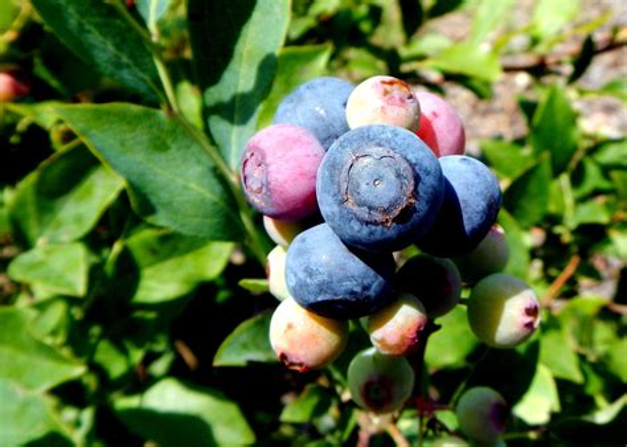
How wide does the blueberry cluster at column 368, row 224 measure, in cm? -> About 4.2 cm.
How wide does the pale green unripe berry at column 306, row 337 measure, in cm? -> About 1.0 cm.
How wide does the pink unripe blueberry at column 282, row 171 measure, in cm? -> About 1.2 cm.
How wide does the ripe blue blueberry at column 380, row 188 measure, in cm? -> About 1.5 cm.
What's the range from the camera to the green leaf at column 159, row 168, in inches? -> About 6.4 in.
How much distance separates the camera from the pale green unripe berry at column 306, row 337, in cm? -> About 14.5 cm.
